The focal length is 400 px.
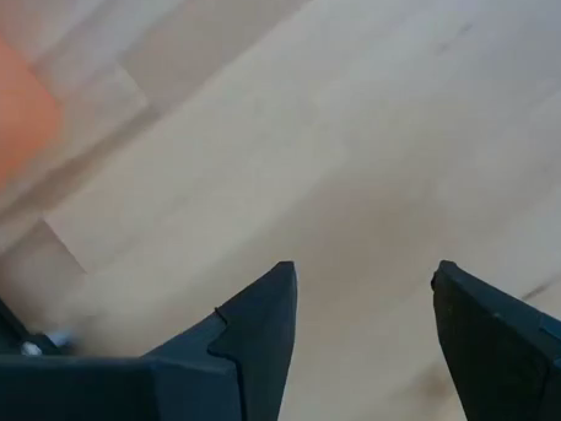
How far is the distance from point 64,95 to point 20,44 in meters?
0.042

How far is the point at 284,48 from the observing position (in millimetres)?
254

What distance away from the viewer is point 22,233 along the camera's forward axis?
283 millimetres

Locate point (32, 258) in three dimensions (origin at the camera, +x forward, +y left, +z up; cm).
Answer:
(28.3, 16.5, -3.2)

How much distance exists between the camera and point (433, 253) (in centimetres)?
25.1

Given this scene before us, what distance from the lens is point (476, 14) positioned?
0.780 feet

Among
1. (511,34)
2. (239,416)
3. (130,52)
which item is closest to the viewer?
(239,416)

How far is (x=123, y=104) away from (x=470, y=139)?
22.5cm

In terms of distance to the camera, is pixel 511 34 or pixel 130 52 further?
pixel 130 52

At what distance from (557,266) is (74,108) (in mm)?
333

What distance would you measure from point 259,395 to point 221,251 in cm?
19.7

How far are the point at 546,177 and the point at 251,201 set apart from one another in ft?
0.632

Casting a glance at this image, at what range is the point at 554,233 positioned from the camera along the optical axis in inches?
9.46

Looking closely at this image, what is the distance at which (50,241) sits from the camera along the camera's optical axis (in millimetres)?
281

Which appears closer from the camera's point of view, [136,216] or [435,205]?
[435,205]

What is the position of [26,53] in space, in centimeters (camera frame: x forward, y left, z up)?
(27.4, 16.2, 10.1)

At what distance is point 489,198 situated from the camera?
244 mm

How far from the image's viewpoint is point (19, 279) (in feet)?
0.937

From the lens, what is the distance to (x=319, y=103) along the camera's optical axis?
25.3 centimetres

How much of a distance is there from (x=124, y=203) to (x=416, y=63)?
0.687ft

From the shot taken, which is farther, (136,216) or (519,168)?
(136,216)

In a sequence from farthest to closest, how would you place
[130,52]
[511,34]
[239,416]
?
[130,52] > [511,34] > [239,416]

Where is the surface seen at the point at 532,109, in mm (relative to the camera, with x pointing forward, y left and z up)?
(237, -160, 65)
